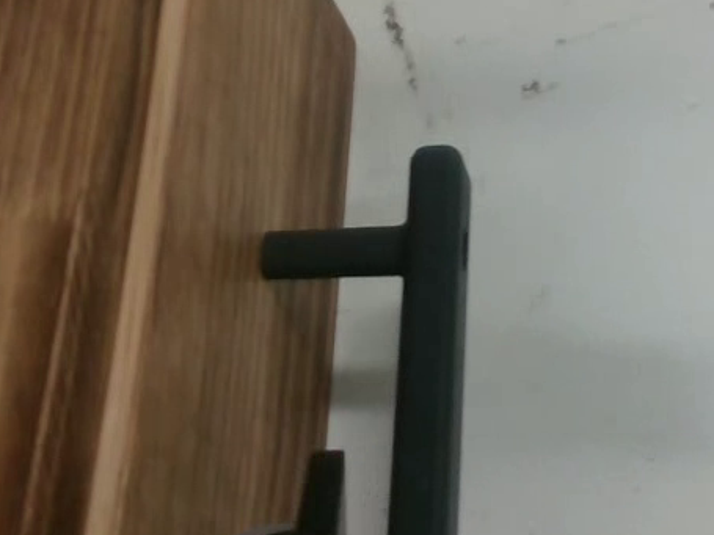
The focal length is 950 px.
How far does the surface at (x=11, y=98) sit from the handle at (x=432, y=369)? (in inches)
4.4 inches
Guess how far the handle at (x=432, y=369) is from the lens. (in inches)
9.0 inches
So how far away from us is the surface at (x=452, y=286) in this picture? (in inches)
9.3 inches
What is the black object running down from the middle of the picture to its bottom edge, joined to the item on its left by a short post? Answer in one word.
Handle
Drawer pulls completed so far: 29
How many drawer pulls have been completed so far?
29 drawer pulls have been completed so far.
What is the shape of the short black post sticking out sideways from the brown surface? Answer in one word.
Cylindrical
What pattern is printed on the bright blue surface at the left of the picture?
It's brown with wood grain, not blue.
